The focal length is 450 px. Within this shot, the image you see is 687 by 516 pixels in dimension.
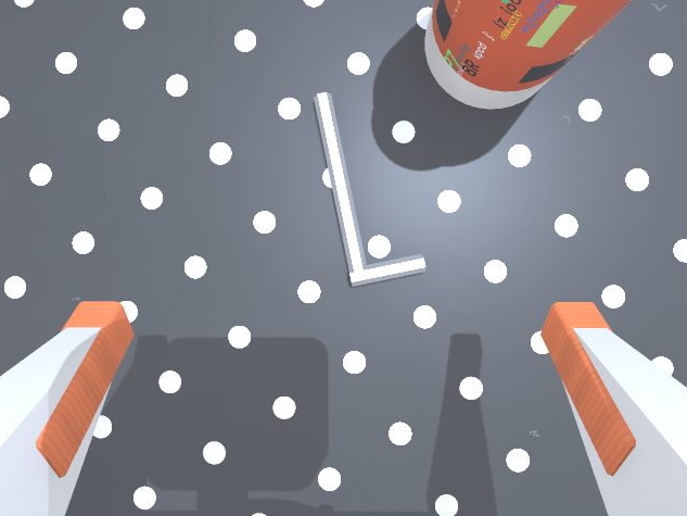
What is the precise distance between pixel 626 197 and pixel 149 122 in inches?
6.36

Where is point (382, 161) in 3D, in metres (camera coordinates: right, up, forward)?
(0.013, 0.032, 0.151)

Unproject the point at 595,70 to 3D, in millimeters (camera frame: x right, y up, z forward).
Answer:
(84, 62, 150)

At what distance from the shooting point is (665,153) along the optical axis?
0.149 metres

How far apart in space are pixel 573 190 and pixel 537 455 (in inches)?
3.45

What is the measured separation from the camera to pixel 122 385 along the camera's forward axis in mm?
151

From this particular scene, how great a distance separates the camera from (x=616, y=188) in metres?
0.149

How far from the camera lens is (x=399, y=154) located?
15.1cm

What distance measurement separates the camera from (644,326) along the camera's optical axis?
0.147 m

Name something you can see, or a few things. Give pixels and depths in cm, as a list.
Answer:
- hex key [347, 206]: 14.6 cm

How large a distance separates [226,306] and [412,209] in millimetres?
70

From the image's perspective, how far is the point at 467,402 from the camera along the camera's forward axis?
148 mm

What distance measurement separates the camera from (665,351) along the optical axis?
0.147 metres

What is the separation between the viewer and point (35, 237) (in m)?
0.153

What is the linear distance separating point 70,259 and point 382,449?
0.123 m
